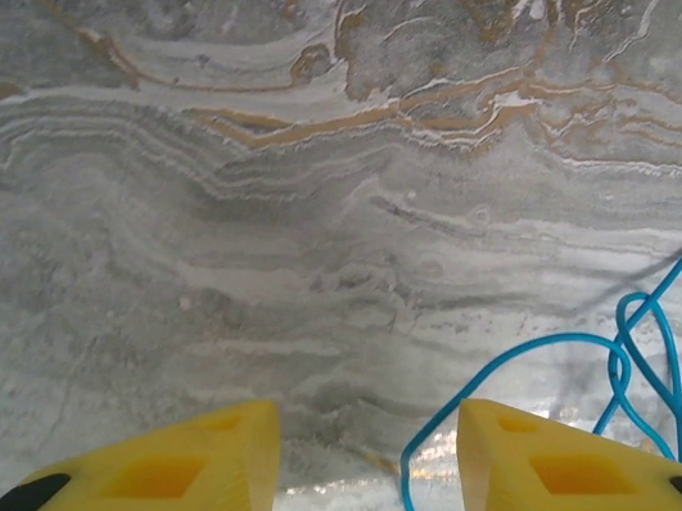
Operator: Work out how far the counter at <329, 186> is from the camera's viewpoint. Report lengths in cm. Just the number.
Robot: 10.8
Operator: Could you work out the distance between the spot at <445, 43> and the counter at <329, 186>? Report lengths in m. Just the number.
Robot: 0.041
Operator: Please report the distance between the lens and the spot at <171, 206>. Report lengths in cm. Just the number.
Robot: 10.4
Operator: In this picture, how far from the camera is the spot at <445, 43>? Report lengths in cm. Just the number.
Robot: 10.9
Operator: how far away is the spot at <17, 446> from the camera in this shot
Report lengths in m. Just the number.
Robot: 0.104
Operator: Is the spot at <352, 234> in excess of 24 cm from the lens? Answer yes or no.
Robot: no
